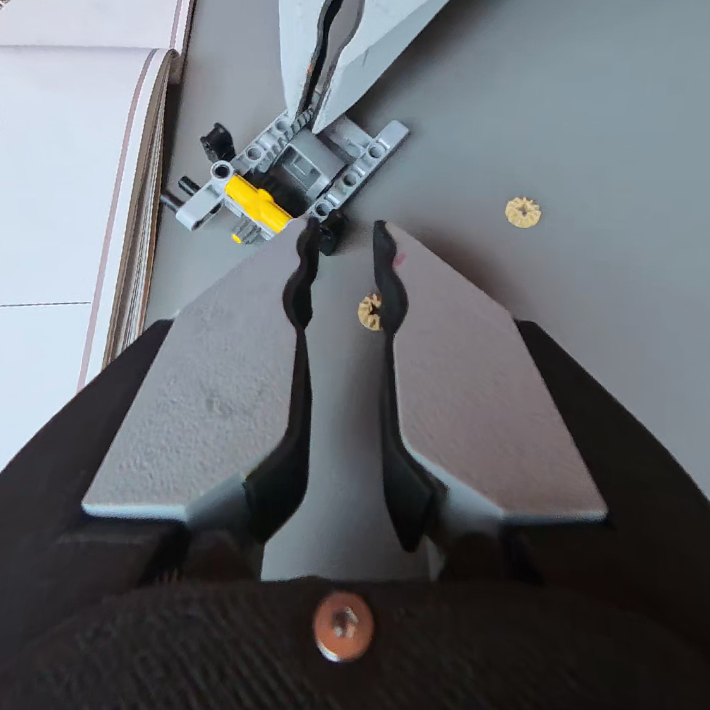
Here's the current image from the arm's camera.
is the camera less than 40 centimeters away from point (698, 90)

Yes

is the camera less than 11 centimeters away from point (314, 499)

No

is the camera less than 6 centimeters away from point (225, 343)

No

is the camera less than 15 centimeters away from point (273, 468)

Yes

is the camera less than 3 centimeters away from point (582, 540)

No

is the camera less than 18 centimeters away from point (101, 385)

Yes

